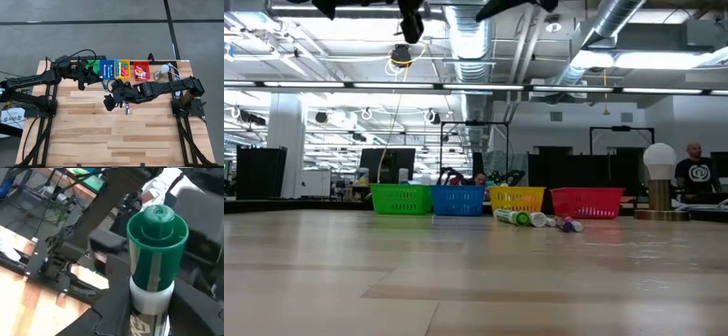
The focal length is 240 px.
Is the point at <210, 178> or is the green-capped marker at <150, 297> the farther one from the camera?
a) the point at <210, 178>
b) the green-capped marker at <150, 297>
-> a)
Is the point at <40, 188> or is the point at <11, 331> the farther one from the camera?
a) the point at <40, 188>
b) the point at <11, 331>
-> a)
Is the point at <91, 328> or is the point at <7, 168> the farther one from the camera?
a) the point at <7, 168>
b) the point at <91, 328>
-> a)
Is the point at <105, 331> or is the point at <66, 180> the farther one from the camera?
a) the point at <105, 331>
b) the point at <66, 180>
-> b)
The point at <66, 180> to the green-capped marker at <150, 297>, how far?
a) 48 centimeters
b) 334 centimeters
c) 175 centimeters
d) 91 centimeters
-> c)
